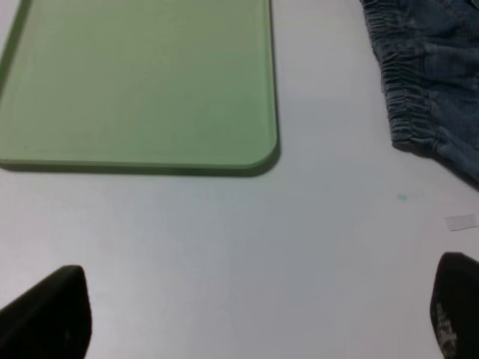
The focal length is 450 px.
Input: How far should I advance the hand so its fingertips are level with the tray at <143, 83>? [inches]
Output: Roughly 11.1in ahead of the tips.
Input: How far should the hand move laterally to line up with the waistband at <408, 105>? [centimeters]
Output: Looks like 13.5cm right.
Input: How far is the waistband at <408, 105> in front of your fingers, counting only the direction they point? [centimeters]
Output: Approximately 26.9cm.
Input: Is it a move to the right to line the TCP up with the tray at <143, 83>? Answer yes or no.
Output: No.
